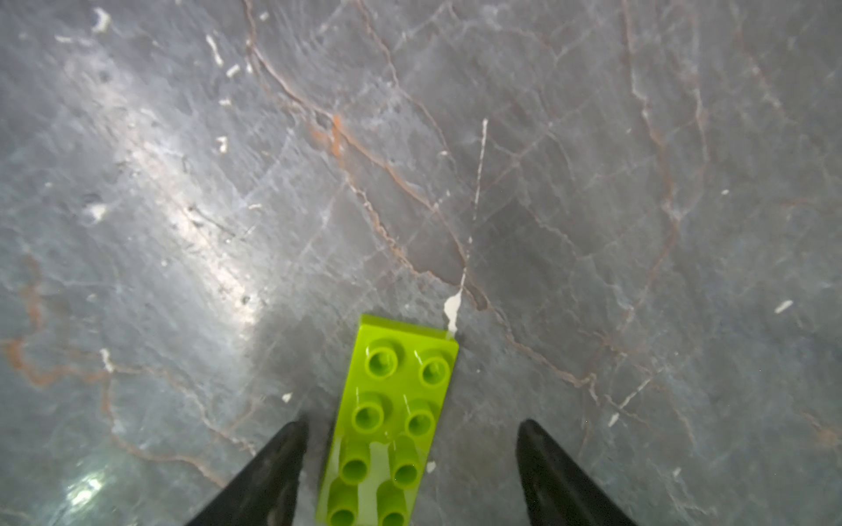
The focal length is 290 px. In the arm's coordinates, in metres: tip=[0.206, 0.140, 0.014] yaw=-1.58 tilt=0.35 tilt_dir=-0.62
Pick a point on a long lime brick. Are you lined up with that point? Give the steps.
Long lime brick: at (392, 419)
Spot straight below the gripper: (414, 429)
Offset right in the picture ≈ -0.007 m
Offset up in the picture ≈ 0.006 m
Picture right, in the arm's axes = (cos(yaw), sin(yaw)) = (cos(-1.58), sin(-1.58)) = (-0.009, -1.000)
Picture up, in the arm's axes = (-sin(yaw), cos(yaw)) = (1.000, -0.009)
Move = offset right * picture right + offset up * picture up = -0.007 * (-0.009, -1.000) + 0.006 * (1.000, -0.009) = (0.006, 0.007) m
Goal = tip + move = (0.206, 0.140) + (0.006, 0.007) = (0.212, 0.147) m
Length of the move = sqrt(0.006^2 + 0.007^2) = 0.009 m
Lined up (within 0.02 m)? 0.009 < 0.02, so yes
